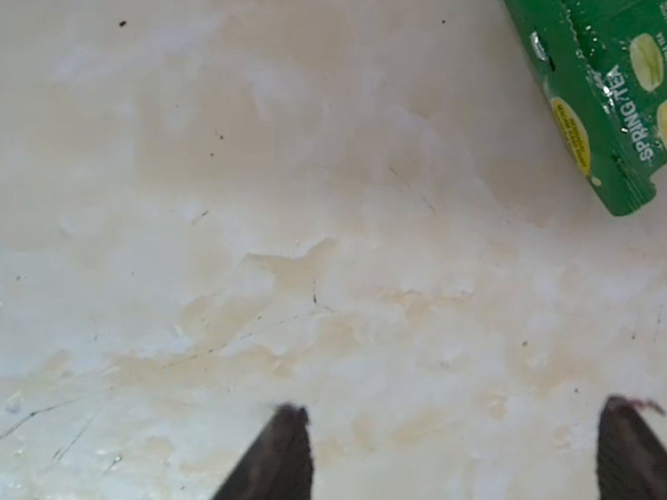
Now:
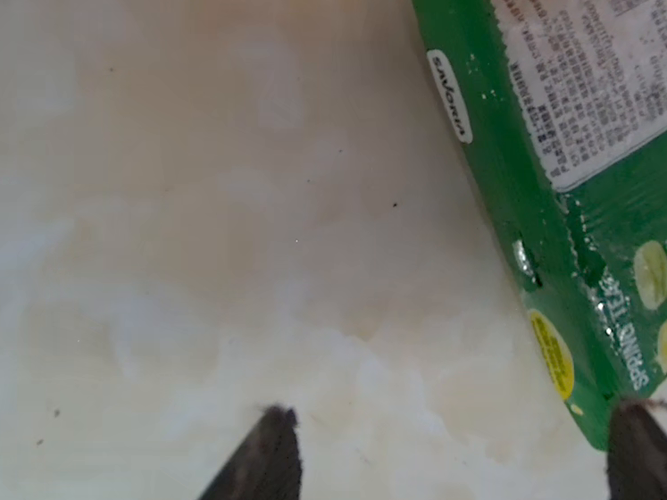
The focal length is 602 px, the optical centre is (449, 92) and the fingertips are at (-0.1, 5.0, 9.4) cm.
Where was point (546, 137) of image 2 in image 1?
out of view
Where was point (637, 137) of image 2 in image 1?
out of view
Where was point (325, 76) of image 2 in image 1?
out of view
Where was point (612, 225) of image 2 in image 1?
[609, 19]
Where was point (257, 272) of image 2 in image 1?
[346, 61]
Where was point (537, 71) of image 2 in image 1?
out of view
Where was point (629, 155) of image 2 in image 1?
out of view
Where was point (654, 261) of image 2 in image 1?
[648, 50]
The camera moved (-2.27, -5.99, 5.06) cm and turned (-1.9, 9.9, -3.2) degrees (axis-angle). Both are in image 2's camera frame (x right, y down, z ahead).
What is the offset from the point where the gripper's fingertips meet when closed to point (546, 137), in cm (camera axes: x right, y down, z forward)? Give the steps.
Same point in image 1: out of view, so can't triangulate
Depth by eye ≈ 14.8 cm
Right of the camera = (x − centre x) × depth ÷ focal length = (546 − 449) × 14.8 ÷ 602 = 2.4 cm
Down from the camera = (y − centre y) × depth ÷ focal length = (137 − 92) × 14.8 ÷ 602 = 1.1 cm
From the fingertips = (right, down, depth) − fingertips = (2.4, 1.1, 14.8) − (-0.1, 5.0, 9.4) = (2.5, -3.9, 5.4) cm
Would closing now pinch that exact spot? no
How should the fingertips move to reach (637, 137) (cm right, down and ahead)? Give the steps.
Same point in image 1: out of view, so can't triangulate
Depth by eye ≈ 15.6 cm
Right of the camera = (x − centre x) × depth ÷ focal length = (637 − 449) × 15.6 ÷ 602 = 4.9 cm
Down from the camera = (y − centre y) × depth ÷ focal length = (137 − 92) × 15.6 ÷ 602 = 1.2 cm
From the fingertips = (right, down, depth) − fingertips = (4.9, 1.2, 15.6) − (-0.1, 5.0, 9.4) = (5.0, -3.8, 6.2) cm
Would closing now pinch that exact spot? no
